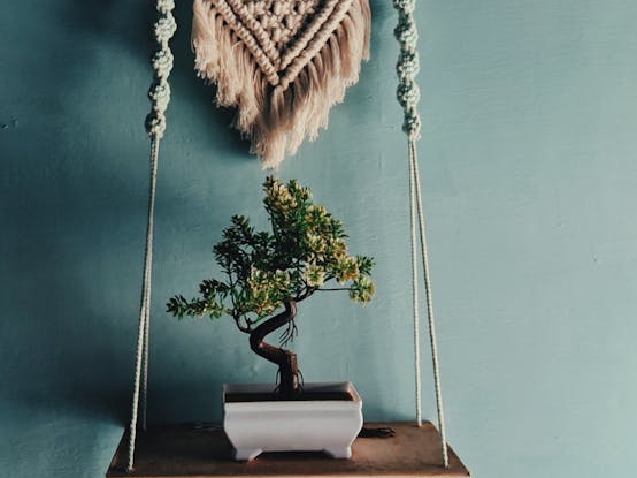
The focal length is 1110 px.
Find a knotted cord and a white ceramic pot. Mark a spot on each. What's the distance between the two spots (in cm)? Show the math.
Knotted cord: pixel (411, 124), depth ≈ 123.0 cm
White ceramic pot: pixel (292, 419), depth ≈ 112.5 cm
Offset across the image ≈ 32.8 cm
Depth offset = 123.0 - 112.5 = 10.5 cm
Distance = √(offset across the image² + depth offset²) = √(32.8² + 10.5²) = 34.4 cm
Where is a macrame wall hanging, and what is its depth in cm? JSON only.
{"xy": [289, 98], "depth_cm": 123.9}
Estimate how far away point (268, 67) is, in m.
1.235
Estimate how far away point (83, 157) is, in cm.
126.5
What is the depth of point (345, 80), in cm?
124.7
